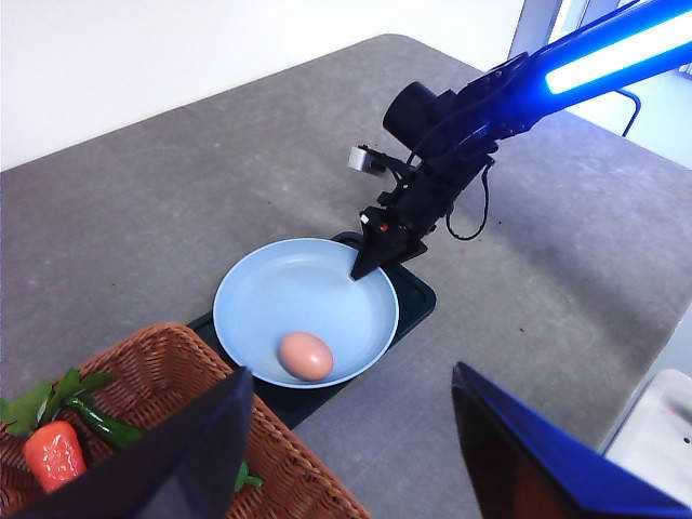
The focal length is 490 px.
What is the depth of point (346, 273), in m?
0.609
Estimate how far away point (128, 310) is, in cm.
55.7
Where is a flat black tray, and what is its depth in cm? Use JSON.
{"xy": [416, 297], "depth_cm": 60.3}
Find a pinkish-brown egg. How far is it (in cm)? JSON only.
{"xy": [305, 355], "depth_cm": 49.3}
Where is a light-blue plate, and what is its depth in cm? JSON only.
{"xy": [293, 293], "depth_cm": 58.9}
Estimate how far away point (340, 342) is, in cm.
54.6
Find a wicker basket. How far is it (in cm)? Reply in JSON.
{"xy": [142, 369], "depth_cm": 46.6}
